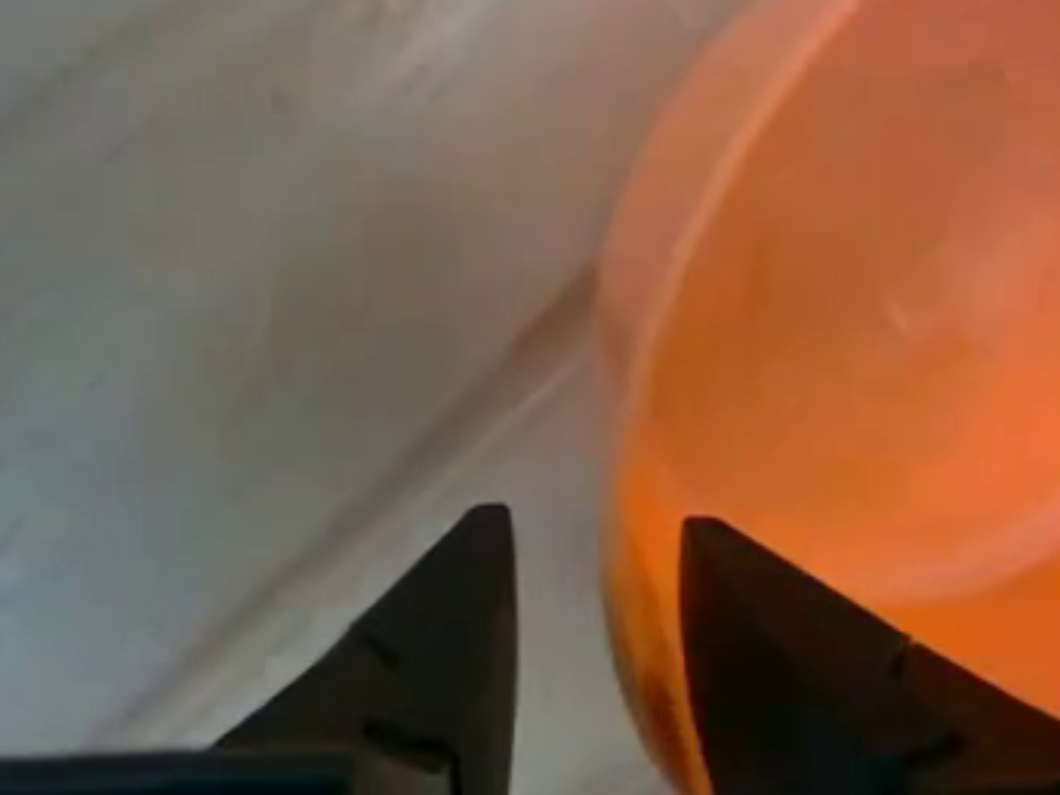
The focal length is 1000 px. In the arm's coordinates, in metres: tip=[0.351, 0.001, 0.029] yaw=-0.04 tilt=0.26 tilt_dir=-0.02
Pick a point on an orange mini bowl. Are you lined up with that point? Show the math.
Orange mini bowl: pixel (1049, 269)
Where the gripper would land: (612, 556)
Gap right in the picture ≈ 0.061 m
Gap up in the picture ≈ 0.026 m
Picture right, in the arm's axes = (cos(yaw), sin(yaw)) = (cos(-0.04), sin(-0.04)) = (0.999, -0.040)
Picture up, in the arm's axes = (-sin(yaw), cos(yaw)) = (0.040, 0.999)
Move = gap right × picture right + gap up × picture up = 0.061 × (0.999, -0.040) + 0.026 × (0.040, 0.999) = (0.062, 0.024) m
Goal = tip + move = (0.351, 0.001) + (0.062, 0.024) = (0.413, 0.025) m
Length of the move = √(0.062² + 0.024²) = 0.066 m
Lined up (within 0.02 m)? 0.066 ≥ 0.02, so no
